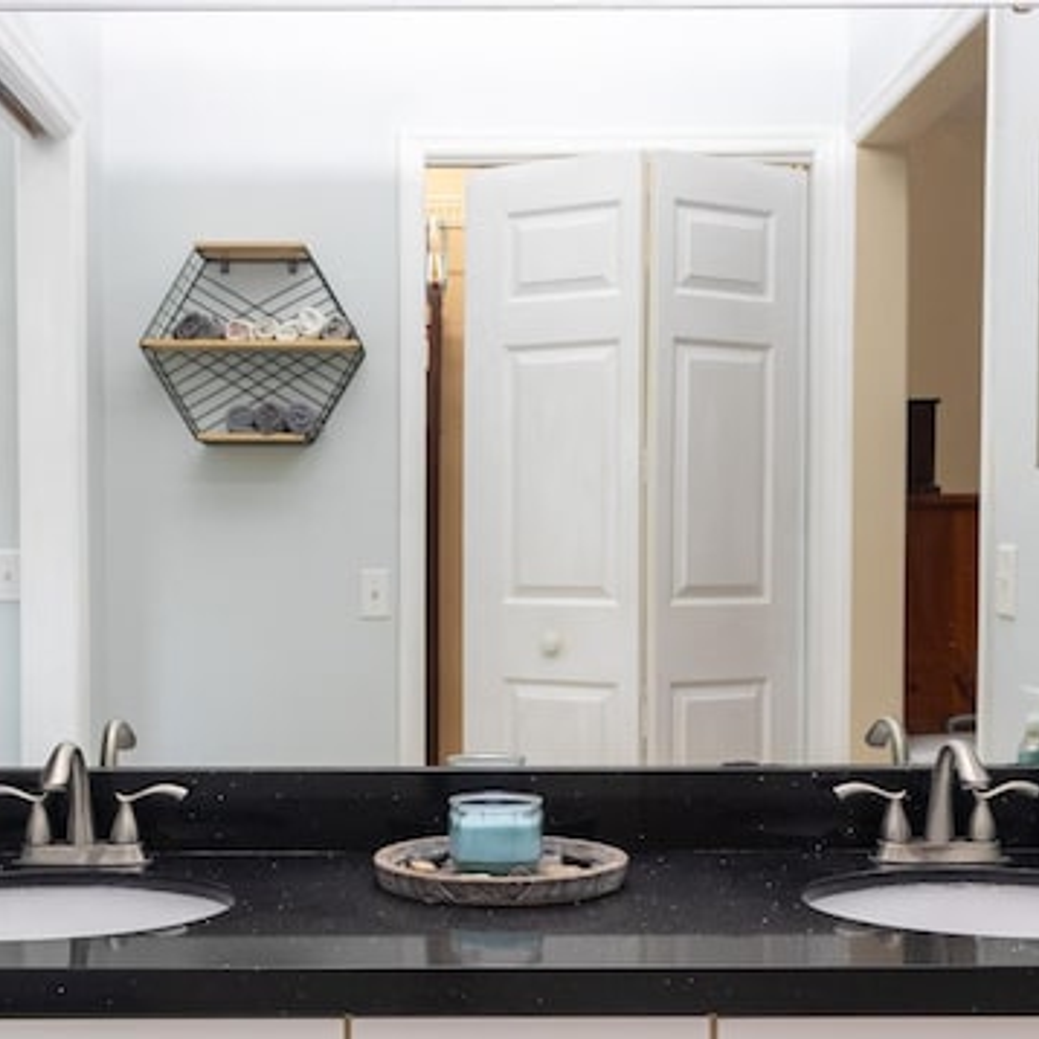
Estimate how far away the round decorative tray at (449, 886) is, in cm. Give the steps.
Edges: (372, 870), (627, 873)
Real size ≈ 26.1 cm
Size in pixels = sqrt((627 - 372)^2 + (873 - 870)^2) = 255 px
Focal length ≈ 1520 px
Distance = focal length * real size / size in pixels = 1520 * 26.1 / 255 = 155.6 cm
